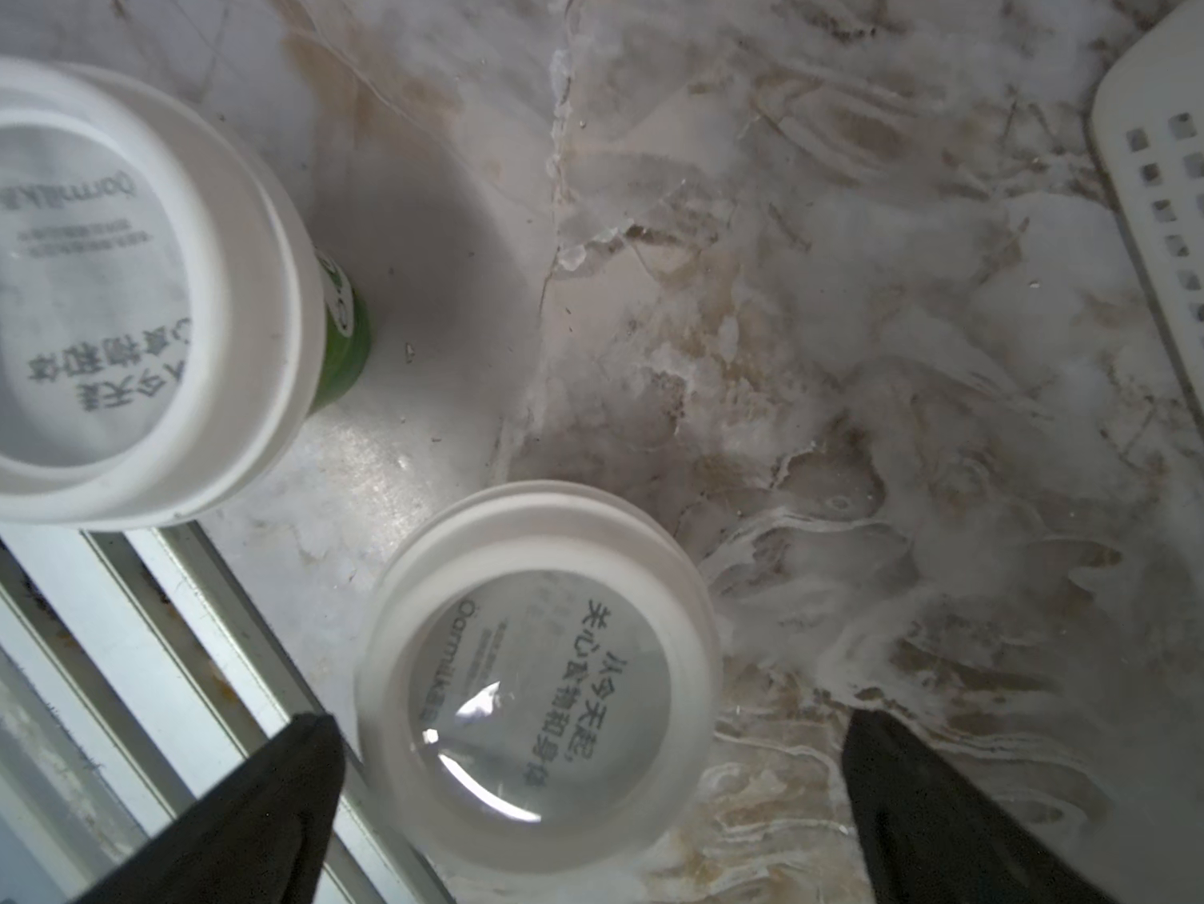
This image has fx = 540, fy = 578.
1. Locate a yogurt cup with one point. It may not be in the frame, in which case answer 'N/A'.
(537, 685)
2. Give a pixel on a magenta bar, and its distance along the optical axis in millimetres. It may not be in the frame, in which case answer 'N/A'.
N/A
